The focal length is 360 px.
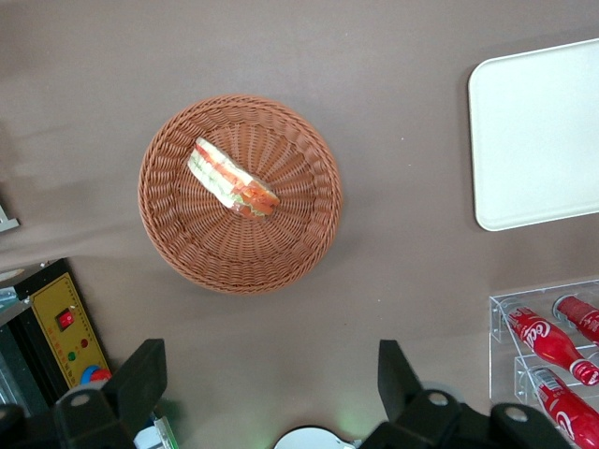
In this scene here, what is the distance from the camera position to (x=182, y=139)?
1.716ft

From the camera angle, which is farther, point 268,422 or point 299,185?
point 268,422

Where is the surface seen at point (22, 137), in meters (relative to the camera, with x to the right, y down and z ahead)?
(-0.422, -0.140, 0.545)

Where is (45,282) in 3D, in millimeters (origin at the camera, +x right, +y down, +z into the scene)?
(-382, 80, 537)

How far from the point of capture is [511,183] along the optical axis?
0.583m

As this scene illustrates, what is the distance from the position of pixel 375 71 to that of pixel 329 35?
0.084 metres

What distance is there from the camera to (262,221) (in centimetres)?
57.8

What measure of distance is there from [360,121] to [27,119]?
499 mm

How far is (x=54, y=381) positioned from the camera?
51.3 centimetres

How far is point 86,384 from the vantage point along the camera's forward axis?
573mm

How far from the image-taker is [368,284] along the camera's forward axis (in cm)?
62.6

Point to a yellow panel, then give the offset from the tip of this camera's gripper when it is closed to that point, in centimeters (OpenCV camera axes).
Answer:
[61,323], offset (-35.5, 9.1, 38.6)

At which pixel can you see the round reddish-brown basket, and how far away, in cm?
(179, 234), 56.9 cm

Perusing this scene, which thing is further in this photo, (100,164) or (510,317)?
(510,317)

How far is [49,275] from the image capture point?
0.548m

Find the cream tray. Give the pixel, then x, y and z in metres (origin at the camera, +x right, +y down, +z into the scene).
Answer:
(543,130), at (0.376, -0.154, 0.561)

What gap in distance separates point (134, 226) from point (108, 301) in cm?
14.6

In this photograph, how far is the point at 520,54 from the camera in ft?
1.742

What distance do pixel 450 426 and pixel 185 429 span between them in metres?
0.738

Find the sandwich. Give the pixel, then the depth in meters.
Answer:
[232, 179], 0.457 meters

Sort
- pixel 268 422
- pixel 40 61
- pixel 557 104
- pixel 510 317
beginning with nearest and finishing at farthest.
pixel 40 61 → pixel 557 104 → pixel 510 317 → pixel 268 422
